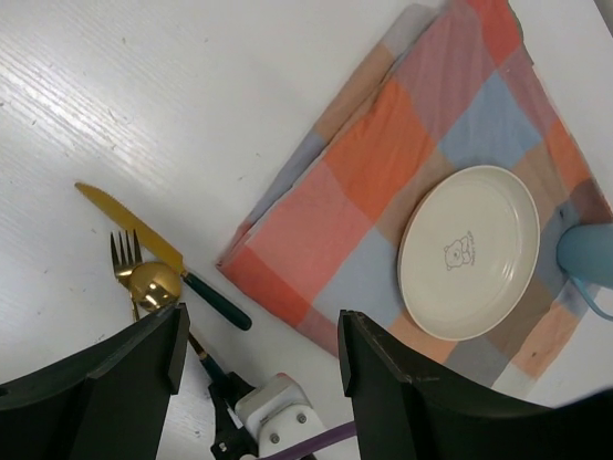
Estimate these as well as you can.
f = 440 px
**Question:** What is the current distance between the fingertips and the plate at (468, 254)?
a: 632 mm
b: 421 mm
**Answer:** b

**Question:** In the direction the gripper is pointing, how far off is the blade at (151, 240)?
a: 243 mm
b: 170 mm
**Answer:** b

**Question:** Looking at the image, is the gold fork situated on the gripper's left or right?
a: right
b: left
**Answer:** b

**Question:** How far does the hand need to go straight ahead to be even with the cloth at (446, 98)?
a: 765 mm
b: 325 mm
c: 499 mm
**Answer:** b

